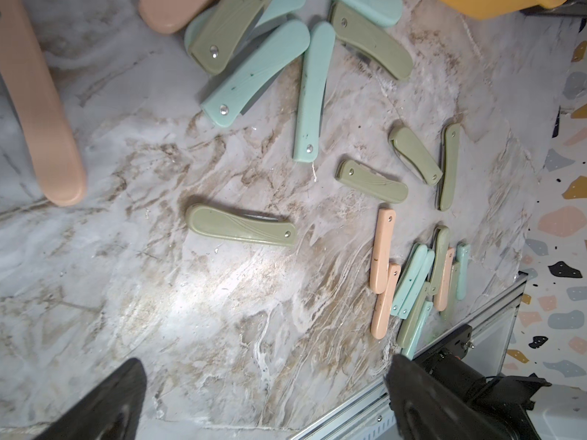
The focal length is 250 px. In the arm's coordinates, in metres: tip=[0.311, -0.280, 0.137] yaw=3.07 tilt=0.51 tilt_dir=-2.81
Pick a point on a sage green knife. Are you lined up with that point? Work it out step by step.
Sage green knife: at (241, 226)
Spot straight below the gripper: (197, 256)
Gap right in the picture ≈ 0.034 m
Gap up in the picture ≈ 0.021 m
Picture right, in the arm's axes = (cos(yaw), sin(yaw)) = (cos(3.07), sin(3.07)) = (-0.997, 0.072)
Picture up, in the arm's axes = (-sin(yaw), cos(yaw)) = (-0.072, -0.997)
Move = gap right · picture right + gap up · picture up = 0.034 · (-0.997, 0.072) + 0.021 · (-0.072, -0.997) = (-0.035, -0.018) m
Target = tip + move = (0.311, -0.280) + (-0.035, -0.018) = (0.276, -0.298) m
Distance to move = √((-0.035)² + (-0.018)²) = 0.039 m
Lined up (within 0.02 m)? 0.039 ≥ 0.02, so no
